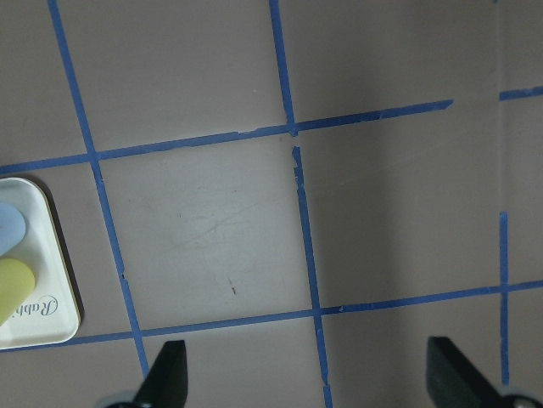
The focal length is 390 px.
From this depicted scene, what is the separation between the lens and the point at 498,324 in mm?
515

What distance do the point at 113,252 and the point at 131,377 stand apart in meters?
0.184

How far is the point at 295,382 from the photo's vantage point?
54.1cm

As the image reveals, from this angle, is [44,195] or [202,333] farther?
[202,333]

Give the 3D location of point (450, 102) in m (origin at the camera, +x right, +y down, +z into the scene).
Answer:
(0.202, -0.117, 0.448)

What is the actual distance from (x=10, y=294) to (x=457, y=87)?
563 millimetres

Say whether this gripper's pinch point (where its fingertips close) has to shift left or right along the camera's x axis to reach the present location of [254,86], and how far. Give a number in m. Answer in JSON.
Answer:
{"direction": "left", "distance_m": 0.035}

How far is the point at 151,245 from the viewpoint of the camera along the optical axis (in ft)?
1.624

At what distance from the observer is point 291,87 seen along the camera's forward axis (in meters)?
0.447

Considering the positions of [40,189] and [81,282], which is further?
[81,282]

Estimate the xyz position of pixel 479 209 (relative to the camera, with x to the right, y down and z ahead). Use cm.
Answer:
(25.1, 0.5, 47.8)

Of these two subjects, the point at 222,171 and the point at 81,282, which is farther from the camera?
the point at 81,282

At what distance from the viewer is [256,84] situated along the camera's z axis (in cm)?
44.6

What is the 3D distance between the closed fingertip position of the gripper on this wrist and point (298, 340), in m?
0.386

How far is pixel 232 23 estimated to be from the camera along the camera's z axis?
431 millimetres

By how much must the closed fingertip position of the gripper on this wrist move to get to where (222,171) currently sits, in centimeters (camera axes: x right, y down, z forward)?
(-7.4, -9.8, 31.1)

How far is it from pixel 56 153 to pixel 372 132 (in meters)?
0.374

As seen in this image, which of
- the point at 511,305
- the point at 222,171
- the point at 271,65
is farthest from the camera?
the point at 511,305

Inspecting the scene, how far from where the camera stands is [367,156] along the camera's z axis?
1.524ft

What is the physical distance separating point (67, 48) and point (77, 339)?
0.369 metres

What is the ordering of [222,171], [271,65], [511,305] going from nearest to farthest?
[271,65], [222,171], [511,305]

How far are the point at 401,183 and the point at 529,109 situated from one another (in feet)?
0.537

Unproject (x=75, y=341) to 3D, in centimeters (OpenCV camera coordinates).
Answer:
(-26.8, 18.3, 52.9)

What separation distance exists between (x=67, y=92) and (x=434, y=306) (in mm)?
519

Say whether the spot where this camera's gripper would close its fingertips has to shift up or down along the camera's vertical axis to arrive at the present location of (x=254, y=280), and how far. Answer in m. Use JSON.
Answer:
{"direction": "down", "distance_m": 0.038}

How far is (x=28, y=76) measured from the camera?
0.447 meters

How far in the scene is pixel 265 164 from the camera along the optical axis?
46.8 centimetres
